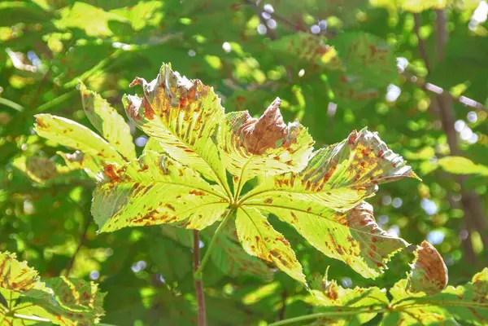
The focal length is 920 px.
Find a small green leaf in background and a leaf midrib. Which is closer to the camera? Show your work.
Small green leaf in background: pixel (108, 122), depth ≈ 64.4 cm
Leaf midrib: pixel (322, 218), depth ≈ 56.3 cm
Depths: 56.3 < 64.4
Answer: leaf midrib
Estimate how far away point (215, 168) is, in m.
0.557
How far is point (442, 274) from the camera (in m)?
0.586
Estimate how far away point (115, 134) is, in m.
0.646
